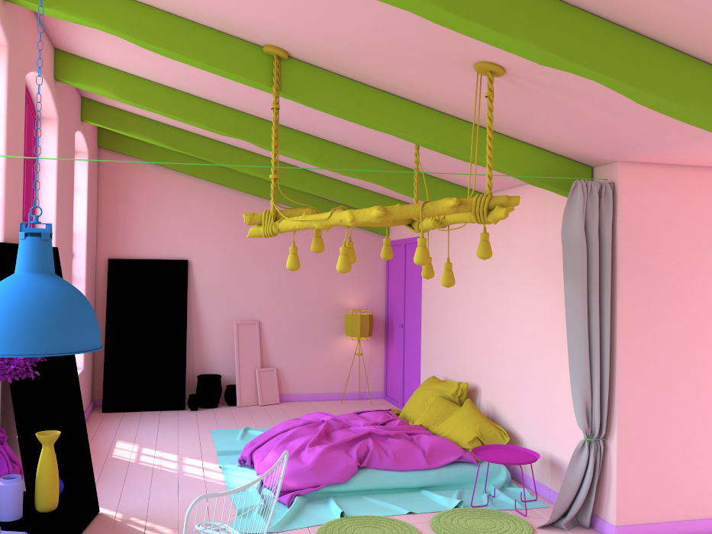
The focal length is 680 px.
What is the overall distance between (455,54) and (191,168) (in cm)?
677

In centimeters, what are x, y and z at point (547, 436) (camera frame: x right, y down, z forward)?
(175, 155, 621)

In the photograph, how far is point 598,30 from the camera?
3292 millimetres

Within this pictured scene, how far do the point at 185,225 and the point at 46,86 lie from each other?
13.9ft

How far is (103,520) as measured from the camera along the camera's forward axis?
5.43 m

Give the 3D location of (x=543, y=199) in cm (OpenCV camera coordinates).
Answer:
(176, -63, 635)

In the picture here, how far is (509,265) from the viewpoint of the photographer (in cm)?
698

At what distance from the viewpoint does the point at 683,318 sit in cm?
541

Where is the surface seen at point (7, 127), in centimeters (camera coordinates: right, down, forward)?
(-245, -98, 473)

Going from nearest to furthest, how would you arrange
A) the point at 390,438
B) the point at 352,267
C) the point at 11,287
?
the point at 11,287, the point at 390,438, the point at 352,267

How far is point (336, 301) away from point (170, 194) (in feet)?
10.0

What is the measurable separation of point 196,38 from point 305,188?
13.6ft

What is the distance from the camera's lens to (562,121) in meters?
4.78

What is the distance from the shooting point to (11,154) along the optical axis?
15.9 feet

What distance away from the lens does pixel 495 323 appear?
23.8 feet

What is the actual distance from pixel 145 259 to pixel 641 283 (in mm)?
7180

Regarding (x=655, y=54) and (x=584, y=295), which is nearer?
(x=655, y=54)

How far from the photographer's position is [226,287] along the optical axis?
10430mm

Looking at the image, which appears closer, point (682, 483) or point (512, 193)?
point (682, 483)

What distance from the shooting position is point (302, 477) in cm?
605

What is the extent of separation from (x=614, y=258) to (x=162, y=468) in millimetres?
4797

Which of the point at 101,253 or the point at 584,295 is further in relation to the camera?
the point at 101,253

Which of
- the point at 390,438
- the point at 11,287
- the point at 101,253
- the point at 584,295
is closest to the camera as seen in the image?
the point at 11,287
